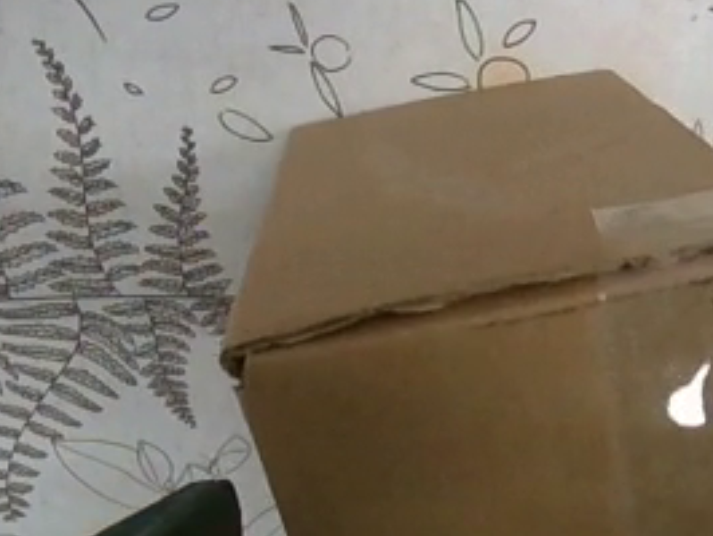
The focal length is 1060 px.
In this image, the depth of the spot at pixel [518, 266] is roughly 10.8 cm.
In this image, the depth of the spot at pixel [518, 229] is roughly 11.8 cm.
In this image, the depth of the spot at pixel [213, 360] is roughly 21.8 cm.
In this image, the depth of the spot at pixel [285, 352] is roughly 10.5 cm.
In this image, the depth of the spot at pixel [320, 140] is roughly 18.1 cm.
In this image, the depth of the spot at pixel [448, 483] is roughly 10.9 cm.
